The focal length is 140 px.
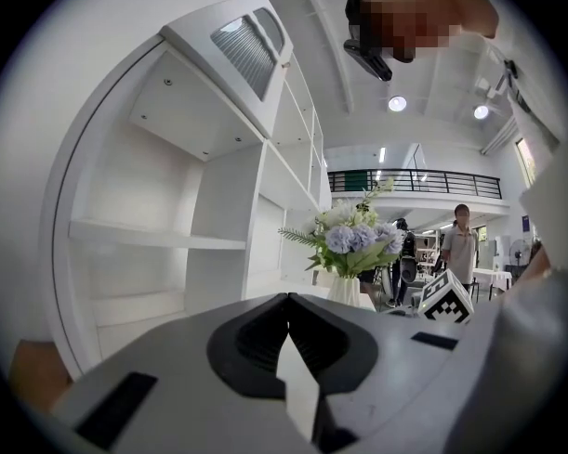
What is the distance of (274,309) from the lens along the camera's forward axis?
87 millimetres

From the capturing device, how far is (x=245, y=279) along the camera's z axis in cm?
26.4

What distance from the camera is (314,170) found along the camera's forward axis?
971 millimetres

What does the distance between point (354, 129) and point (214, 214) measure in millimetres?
4933

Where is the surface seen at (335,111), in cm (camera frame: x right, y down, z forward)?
(140.8, -320.8, 309.6)

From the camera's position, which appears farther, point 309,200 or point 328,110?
point 328,110

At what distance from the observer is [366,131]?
345.1 cm

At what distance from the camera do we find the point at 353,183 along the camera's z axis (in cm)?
440.6

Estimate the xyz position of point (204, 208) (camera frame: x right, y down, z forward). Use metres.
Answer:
(-0.209, -0.049, 0.341)

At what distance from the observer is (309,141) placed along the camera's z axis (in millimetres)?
695

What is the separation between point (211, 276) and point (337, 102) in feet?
14.817

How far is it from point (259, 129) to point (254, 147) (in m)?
0.045

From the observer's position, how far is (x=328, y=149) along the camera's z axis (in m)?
4.429

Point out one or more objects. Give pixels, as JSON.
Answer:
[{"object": "flowers", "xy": [356, 245]}]

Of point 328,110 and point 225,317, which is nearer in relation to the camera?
point 225,317

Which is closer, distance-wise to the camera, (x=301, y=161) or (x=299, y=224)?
(x=301, y=161)

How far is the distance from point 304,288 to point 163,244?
826mm

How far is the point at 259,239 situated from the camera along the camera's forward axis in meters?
0.783
